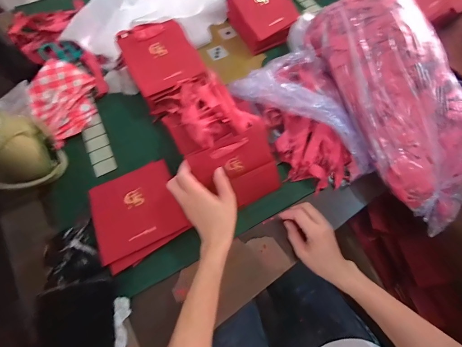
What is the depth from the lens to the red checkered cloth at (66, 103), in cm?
60.7
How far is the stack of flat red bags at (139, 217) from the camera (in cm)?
48.8
